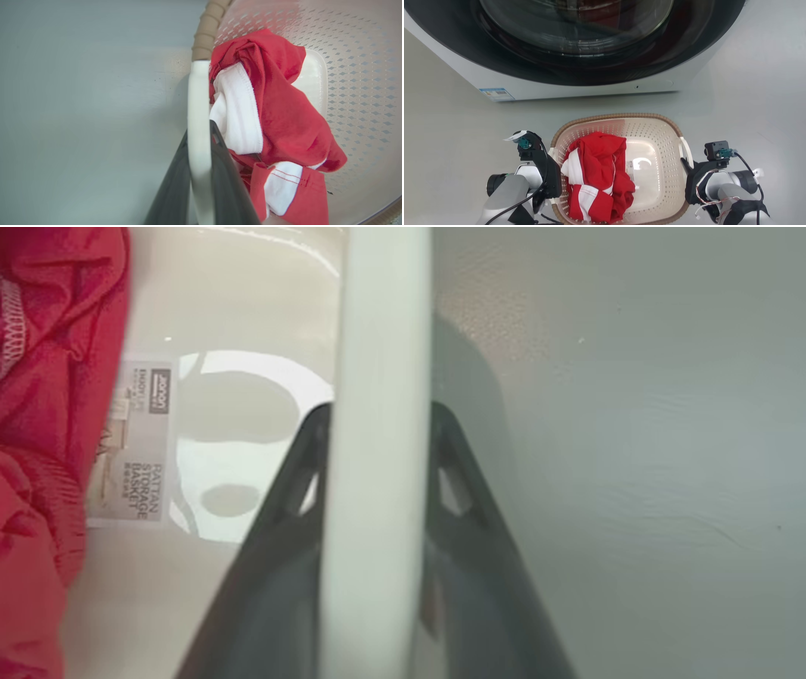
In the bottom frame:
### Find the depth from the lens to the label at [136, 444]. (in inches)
~8.7 in

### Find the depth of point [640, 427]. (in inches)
~9.2 in

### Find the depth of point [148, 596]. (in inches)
~8.7 in

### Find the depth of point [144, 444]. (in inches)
~8.7 in

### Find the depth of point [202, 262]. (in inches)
~8.7 in

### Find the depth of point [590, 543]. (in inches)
~9.2 in

